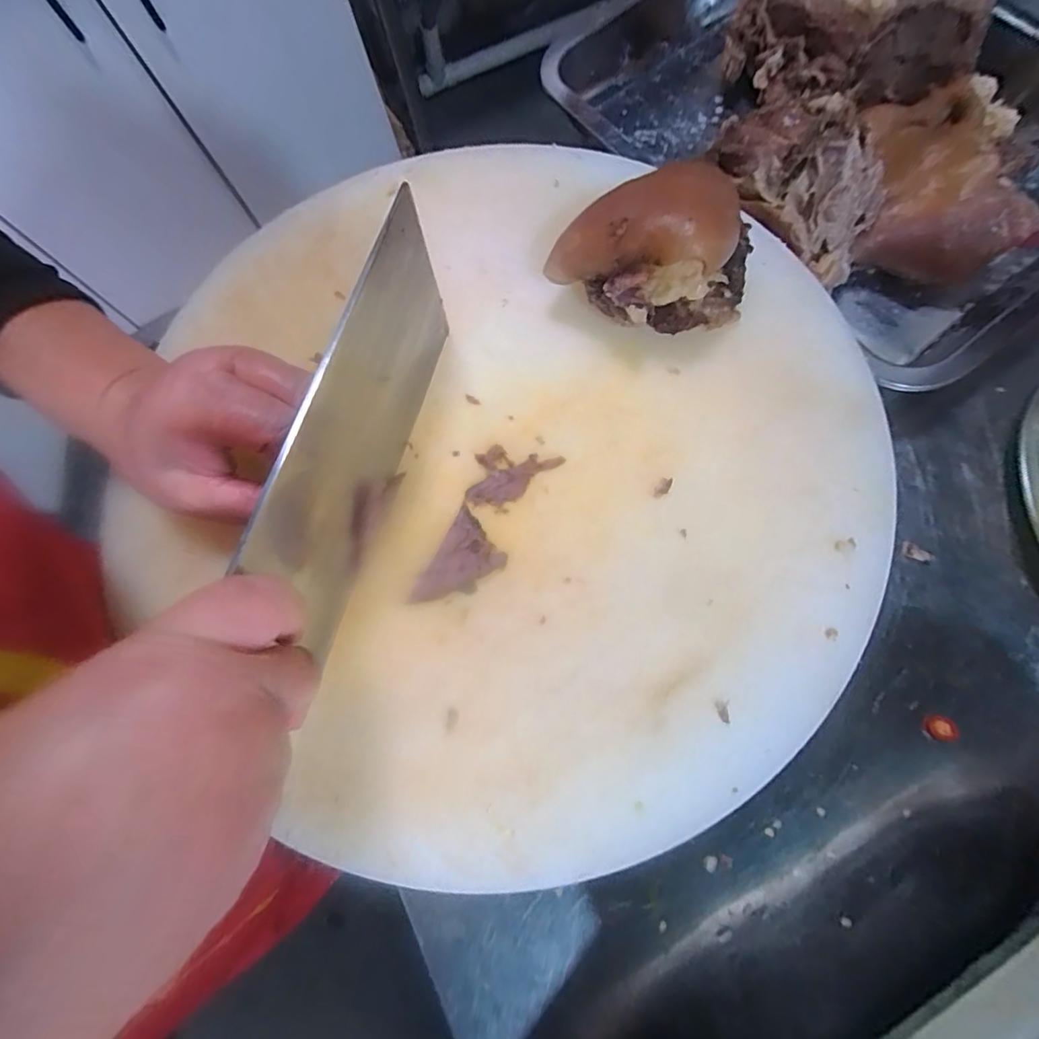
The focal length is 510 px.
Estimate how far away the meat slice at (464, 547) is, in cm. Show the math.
Endpoints: (468, 506), (410, 603)
Physical size ≈ 5.1 cm
Size in pixels = √((468 - 410)² + (603 - 506)²) = 113 px
Depth = focal length · physical size / size in pixels = 510 · 5.1 / 113 = 23.0 cm
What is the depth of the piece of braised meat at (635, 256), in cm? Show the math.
Endpoints: (551, 250), (751, 248)
Physical size ≈ 9.3 cm
Size in pixels = √((751 - 551)² + (250 - 248)²) = 200 px
Depth = focal length · physical size / size in pixels = 510 · 9.3 / 200 = 23.7 cm
